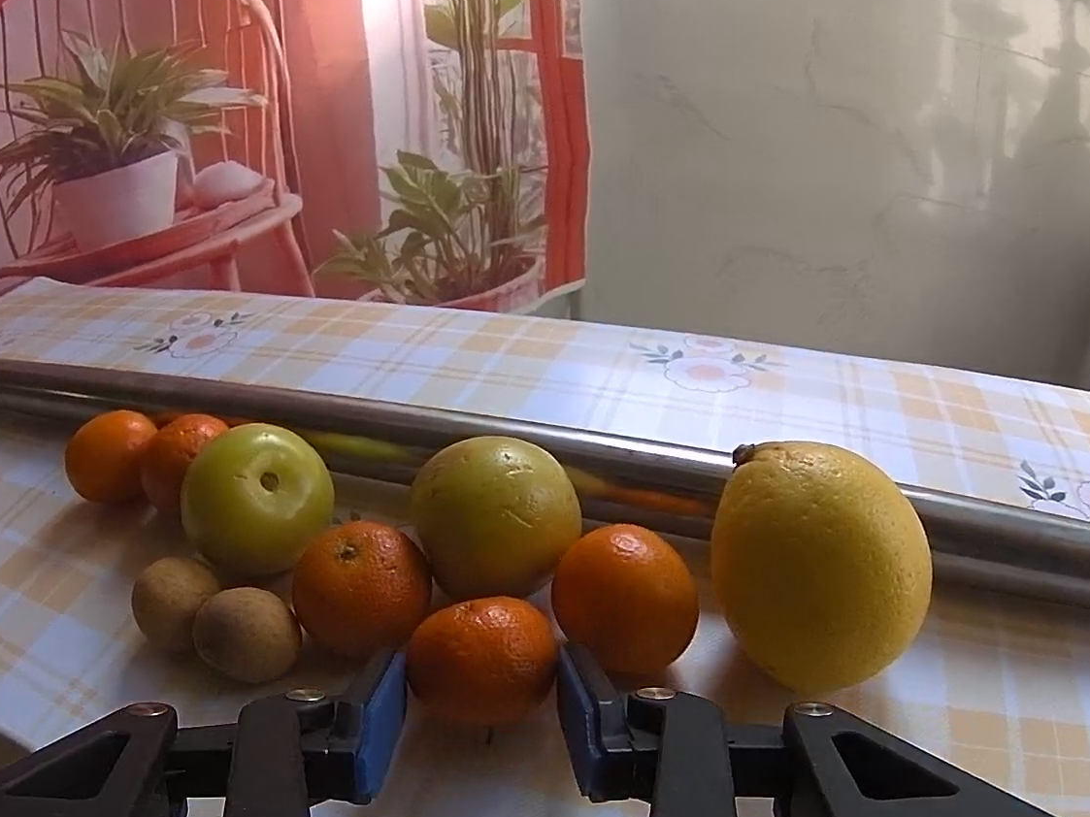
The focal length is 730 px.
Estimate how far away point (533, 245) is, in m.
1.058
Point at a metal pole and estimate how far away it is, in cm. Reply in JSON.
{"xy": [646, 482], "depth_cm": 21.3}
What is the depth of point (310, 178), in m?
0.796
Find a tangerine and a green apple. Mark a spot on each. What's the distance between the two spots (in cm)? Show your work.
Tangerine: at (360, 583), depth ≈ 18.1 cm
Green apple: at (258, 495), depth ≈ 20.1 cm
Gap in the image plane ≈ 4.0 cm
Depth gap = 20.1 - 18.1 = 2.0 cm
Distance = sqrt(gap in the image plane^2 + depth gap^2) = sqrt(4.0^2 + 2.0^2) = 4.5 cm
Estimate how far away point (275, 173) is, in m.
0.763
